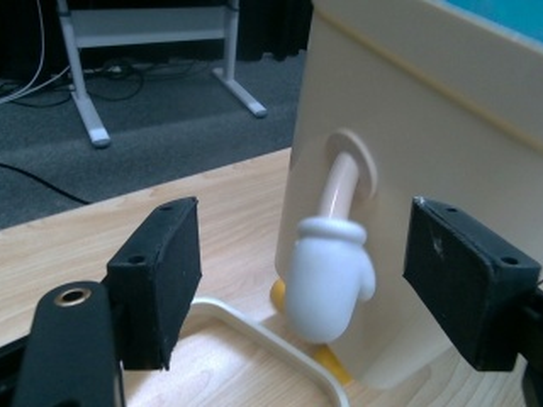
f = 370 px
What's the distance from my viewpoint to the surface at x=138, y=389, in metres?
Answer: That's 0.29 m.
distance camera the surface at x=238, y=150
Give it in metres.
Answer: It's roughly 1.60 m from the lens.
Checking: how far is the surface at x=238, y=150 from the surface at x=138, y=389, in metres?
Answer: I'd say 1.36 m.
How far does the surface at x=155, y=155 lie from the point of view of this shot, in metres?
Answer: Looks like 1.48 m.
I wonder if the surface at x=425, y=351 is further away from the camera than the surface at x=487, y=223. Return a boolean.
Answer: true
